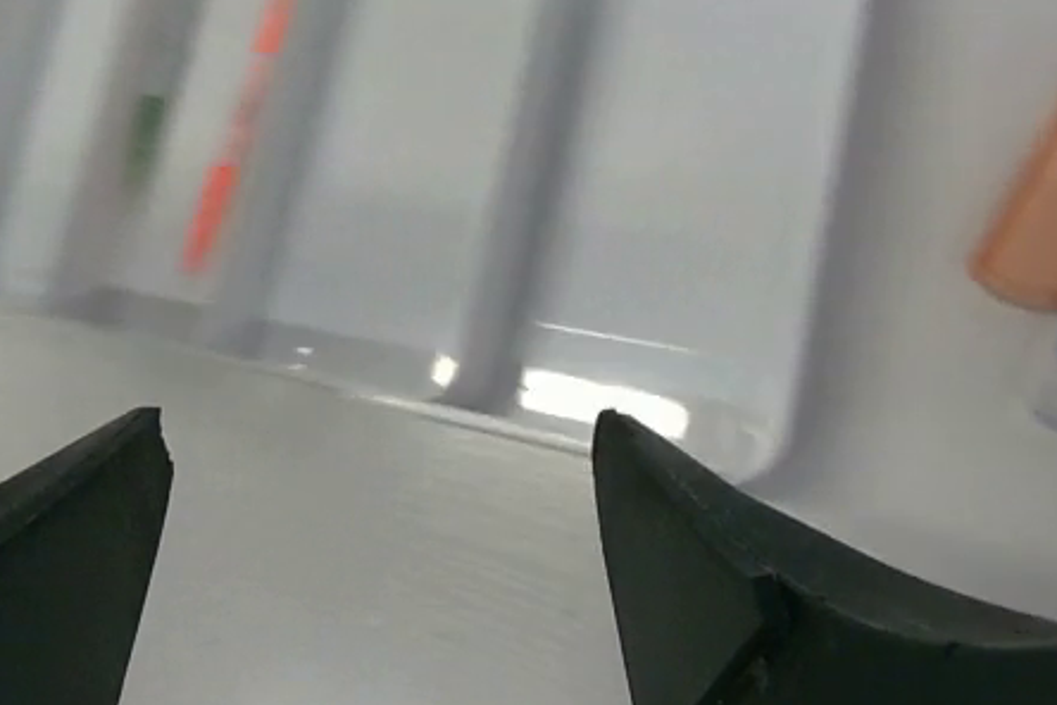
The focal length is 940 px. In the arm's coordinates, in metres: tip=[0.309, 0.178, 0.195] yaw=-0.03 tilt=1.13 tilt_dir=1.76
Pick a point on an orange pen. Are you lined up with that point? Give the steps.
Orange pen: pixel (215, 198)
Spot straight below the gripper: (619, 474)
Gap right in the picture ≈ -0.160 m
Gap up in the picture ≈ 0.114 m
Picture right, in the arm's axes = (cos(yaw), sin(yaw)) = (cos(-0.03), sin(-0.03)) = (1.000, -0.030)
Picture up, in the arm's axes = (-sin(yaw), cos(yaw)) = (0.030, 1.000)
Move = gap right × picture right + gap up × picture up = -0.160 × (1.000, -0.030) + 0.114 × (0.030, 1.000) = (-0.157, 0.119) m
Goal = tip + move = (0.309, 0.178) + (-0.157, 0.119) = (0.152, 0.297) m
Distance to move = √((-0.157)² + 0.119²) = 0.197 m
Lined up (within 0.02 m)? 0.197 ≥ 0.02, so no
